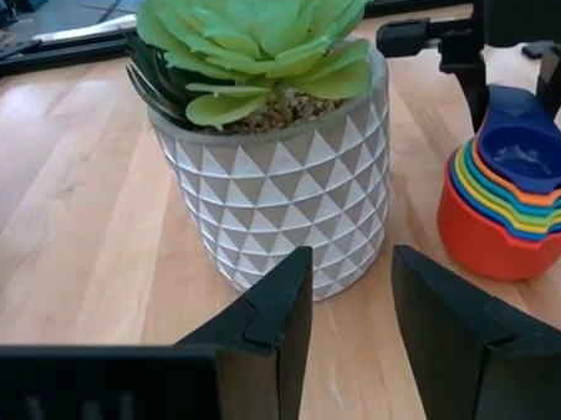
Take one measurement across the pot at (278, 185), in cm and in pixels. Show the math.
Physical size ≈ 11.2 cm
Edges: (191, 214), (388, 161)
Apparent size = sqrt((388 - 191)^2 + (214 - 161)^2) = 204 px
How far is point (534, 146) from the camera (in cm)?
22.5
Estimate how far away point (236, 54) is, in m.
0.148
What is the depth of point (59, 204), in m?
0.353
